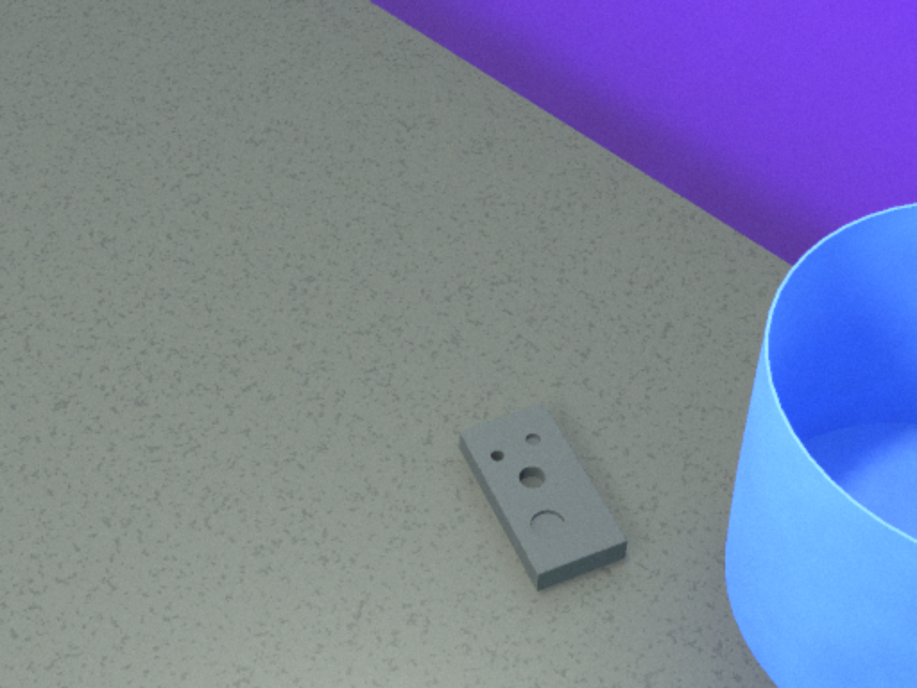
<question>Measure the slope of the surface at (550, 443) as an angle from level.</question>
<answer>1 deg</answer>
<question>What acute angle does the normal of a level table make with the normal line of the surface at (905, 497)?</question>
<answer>0 deg</answer>
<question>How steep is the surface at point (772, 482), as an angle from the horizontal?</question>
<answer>89 deg</answer>
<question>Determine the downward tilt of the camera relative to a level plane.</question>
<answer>49 deg</answer>
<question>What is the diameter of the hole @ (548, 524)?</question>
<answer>0.9 inches</answer>
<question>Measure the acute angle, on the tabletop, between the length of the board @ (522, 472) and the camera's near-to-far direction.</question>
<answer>23 deg</answer>
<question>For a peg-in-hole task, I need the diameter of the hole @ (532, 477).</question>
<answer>0.7 inches</answer>
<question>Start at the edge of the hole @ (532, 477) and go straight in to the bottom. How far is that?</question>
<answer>0.4 inches</answer>
